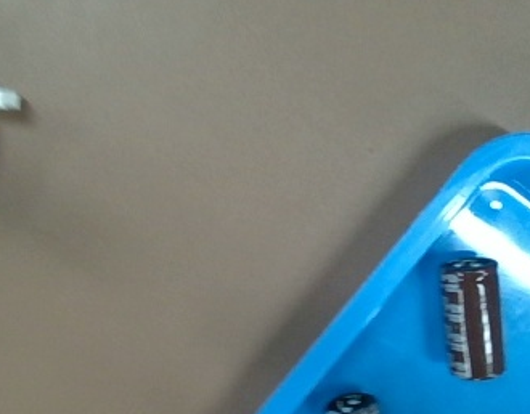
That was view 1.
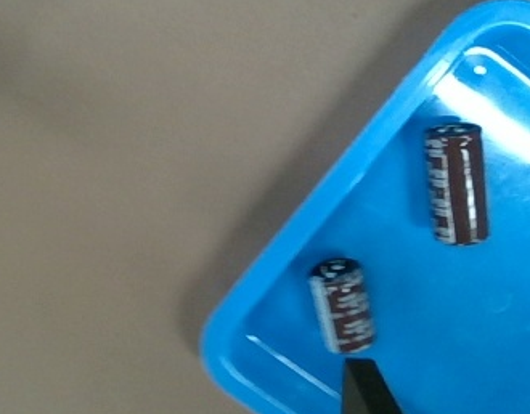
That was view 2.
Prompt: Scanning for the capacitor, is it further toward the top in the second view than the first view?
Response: yes

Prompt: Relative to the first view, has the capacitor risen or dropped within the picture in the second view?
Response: risen

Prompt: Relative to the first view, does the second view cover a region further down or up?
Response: down

